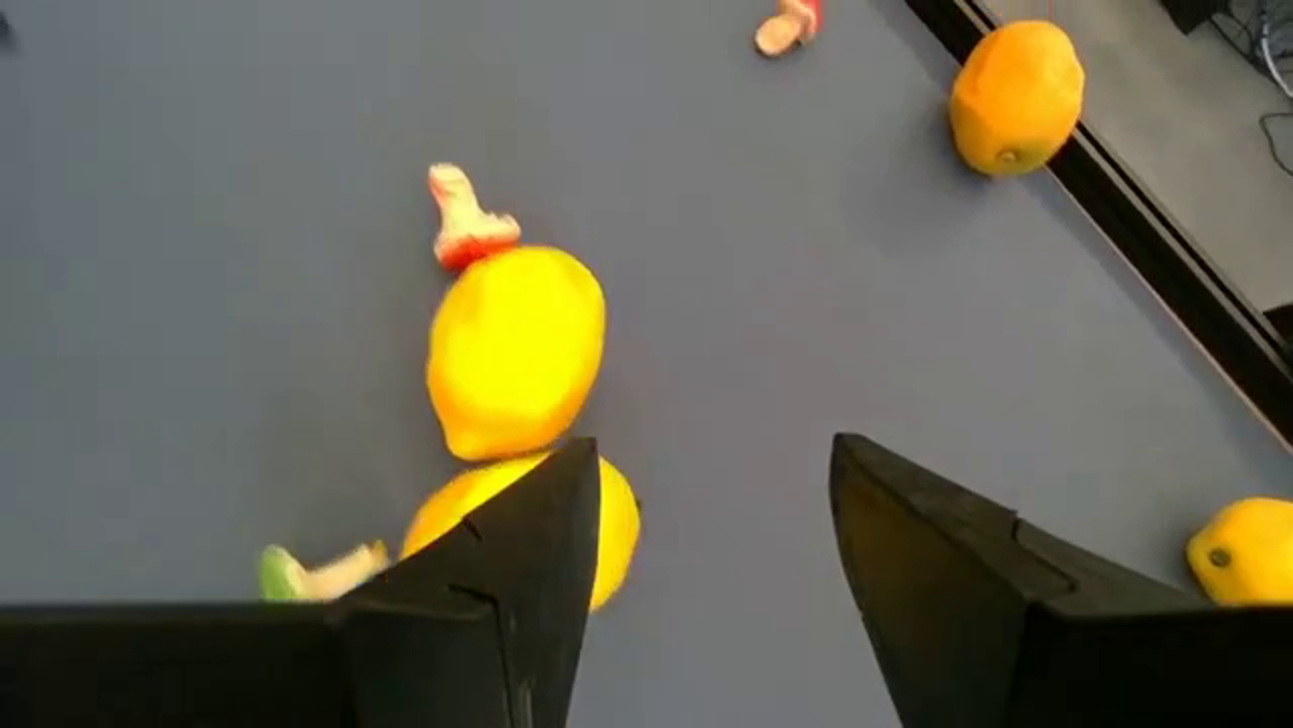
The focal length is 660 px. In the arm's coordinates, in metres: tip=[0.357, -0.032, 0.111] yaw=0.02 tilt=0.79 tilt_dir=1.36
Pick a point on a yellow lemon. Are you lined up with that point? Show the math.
Yellow lemon: pixel (518, 324)
Where the gripper would land if lowered straight down: (617, 539)
Offset right in the picture: about -0.032 m
Offset up in the picture: about 0.057 m
Picture right, in the arm's axes = (cos(yaw), sin(yaw)) = (cos(0.02), sin(0.02)) = (1.000, 0.020)
Picture up, in the arm's axes = (-sin(yaw), cos(yaw)) = (-0.020, 1.000)
Move = offset right * picture right + offset up * picture up = -0.032 * (1.000, 0.020) + 0.057 * (-0.020, 1.000) = (-0.033, 0.056) m
Target = tip + move = (0.357, -0.032) + (-0.033, 0.056) = (0.324, 0.024) m
Length of the move = sqrt((-0.033)^2 + 0.056^2) = 0.065 m
Lined up (within 0.02 m)? 0.065 >= 0.02, so no
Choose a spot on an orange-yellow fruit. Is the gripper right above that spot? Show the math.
Orange-yellow fruit: pixel (1017, 92)
Where the gripper would land if lowered straight down: (617, 539)
Offset right in the picture: about 0.176 m
Offset up in the picture: about 0.198 m
Picture right, in the arm's axes = (cos(yaw), sin(yaw)) = (cos(0.02), sin(0.02)) = (1.000, 0.020)
Picture up, in the arm's axes = (-sin(yaw), cos(yaw)) = (-0.020, 1.000)
Move = offset right * picture right + offset up * picture up = 0.176 * (1.000, 0.020) + 0.198 * (-0.020, 1.000) = (0.172, 0.202) m
Target = tip + move = (0.357, -0.032) + (0.172, 0.202) = (0.529, 0.170) m
Length of the move = sqrt(0.172^2 + 0.202^2) = 0.265 m
Lined up (within 0.02 m)? 0.265 >= 0.02, so no
